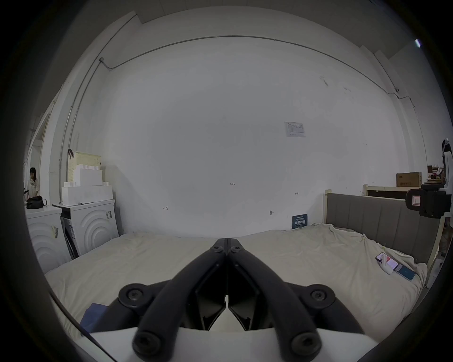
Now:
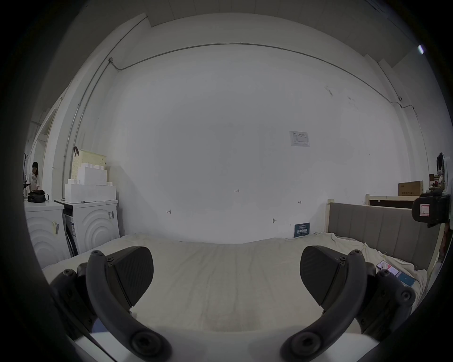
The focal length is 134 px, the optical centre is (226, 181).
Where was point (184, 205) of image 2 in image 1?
[180, 201]
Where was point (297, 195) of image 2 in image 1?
[294, 186]
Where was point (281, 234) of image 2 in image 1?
[279, 226]
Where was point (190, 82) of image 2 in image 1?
[182, 76]
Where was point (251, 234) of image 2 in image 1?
[248, 226]
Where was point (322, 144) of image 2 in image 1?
[318, 134]
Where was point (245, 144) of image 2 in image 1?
[239, 136]
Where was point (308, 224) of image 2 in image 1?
[305, 215]
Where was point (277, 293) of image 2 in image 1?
hidden
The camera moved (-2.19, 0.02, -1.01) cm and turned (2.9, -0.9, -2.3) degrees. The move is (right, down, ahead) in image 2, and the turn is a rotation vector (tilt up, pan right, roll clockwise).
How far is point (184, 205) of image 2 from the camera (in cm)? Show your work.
In image 1: (180, 201)
Lens distortion: small
Without the rotation = (180, 201) rotated by (-2.9, 0.9, 2.3) degrees = (181, 206)
Shift in x = 181 - 184 = -3 px, too small to triangulate
Estimated depth ≈ 117.3 cm
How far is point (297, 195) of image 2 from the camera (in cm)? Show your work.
In image 1: (294, 186)
Lens distortion: too large to triangulate
Estimated depth ≈ 115.4 cm
